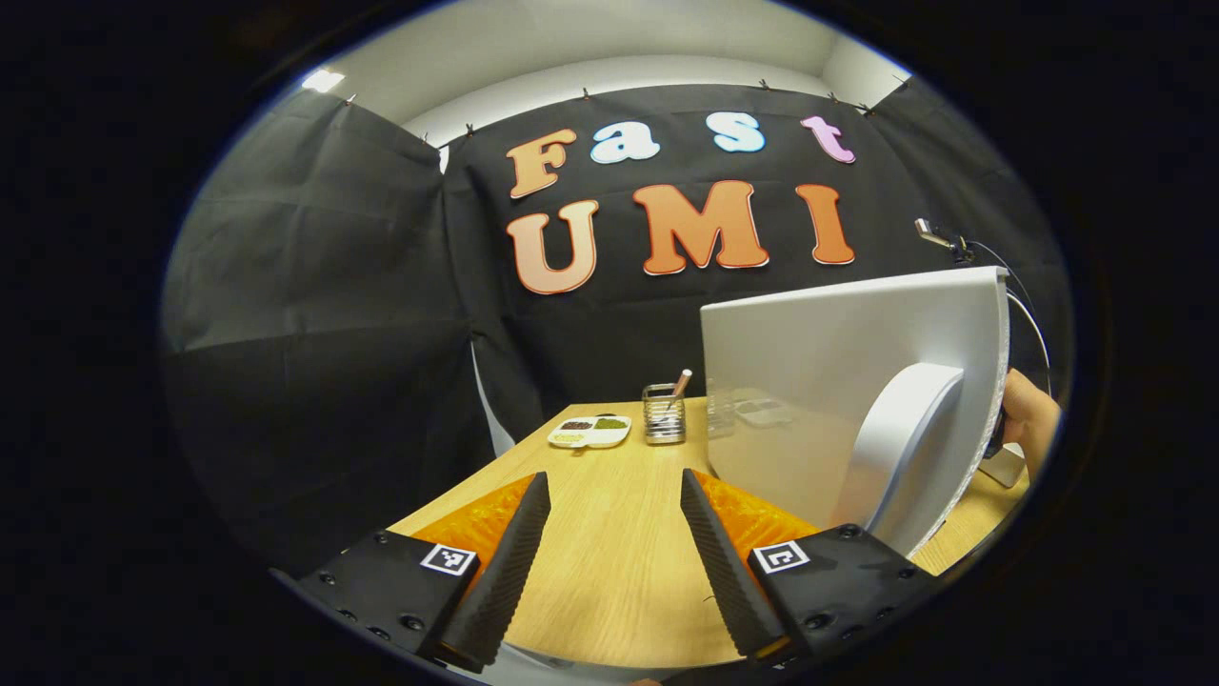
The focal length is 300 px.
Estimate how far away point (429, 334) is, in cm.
80.8
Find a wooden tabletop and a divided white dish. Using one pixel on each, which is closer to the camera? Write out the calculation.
Wooden tabletop: pixel (610, 571), depth ≈ 20.9 cm
Divided white dish: pixel (590, 431), depth ≈ 60.9 cm
Compare the depths: 20.9 < 60.9
Closer to the camera: wooden tabletop
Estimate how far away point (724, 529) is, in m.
0.085
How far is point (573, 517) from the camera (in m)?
0.313
